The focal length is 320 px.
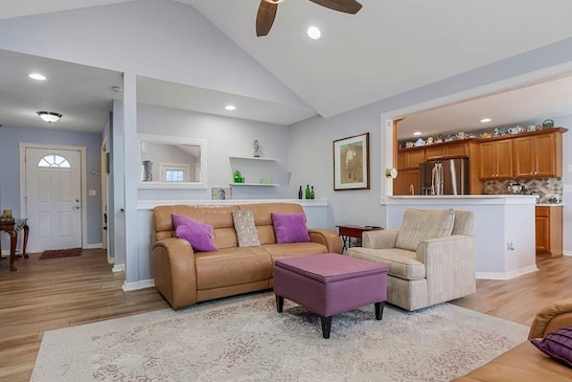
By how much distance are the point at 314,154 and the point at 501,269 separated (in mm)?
3204

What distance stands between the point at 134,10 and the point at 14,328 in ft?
11.3

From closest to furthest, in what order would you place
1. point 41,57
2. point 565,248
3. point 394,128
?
point 41,57, point 394,128, point 565,248

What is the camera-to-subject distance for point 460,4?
288 cm

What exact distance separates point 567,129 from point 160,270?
268 inches

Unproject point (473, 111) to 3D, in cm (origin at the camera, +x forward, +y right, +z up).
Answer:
(555, 318, 135)

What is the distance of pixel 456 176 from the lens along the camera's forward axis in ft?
21.7

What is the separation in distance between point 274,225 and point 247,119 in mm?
2538

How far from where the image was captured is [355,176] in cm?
486

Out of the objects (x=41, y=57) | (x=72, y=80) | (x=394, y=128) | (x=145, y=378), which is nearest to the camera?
(x=145, y=378)

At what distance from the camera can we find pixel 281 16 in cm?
374

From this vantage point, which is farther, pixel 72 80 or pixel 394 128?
pixel 394 128

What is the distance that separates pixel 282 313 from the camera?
9.12 feet

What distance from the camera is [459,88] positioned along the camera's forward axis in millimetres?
3612

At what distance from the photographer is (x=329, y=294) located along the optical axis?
228 centimetres

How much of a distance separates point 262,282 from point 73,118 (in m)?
4.53

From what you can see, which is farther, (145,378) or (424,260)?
(424,260)

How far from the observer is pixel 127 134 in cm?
356

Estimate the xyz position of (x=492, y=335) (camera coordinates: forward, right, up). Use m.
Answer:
(2.36, 1.51, -1.06)

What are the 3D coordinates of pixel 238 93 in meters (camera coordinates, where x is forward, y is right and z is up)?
(4.47, -0.67, 1.36)

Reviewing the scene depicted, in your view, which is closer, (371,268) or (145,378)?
(145,378)

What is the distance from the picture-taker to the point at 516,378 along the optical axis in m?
1.01

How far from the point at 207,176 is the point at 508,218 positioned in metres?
4.33
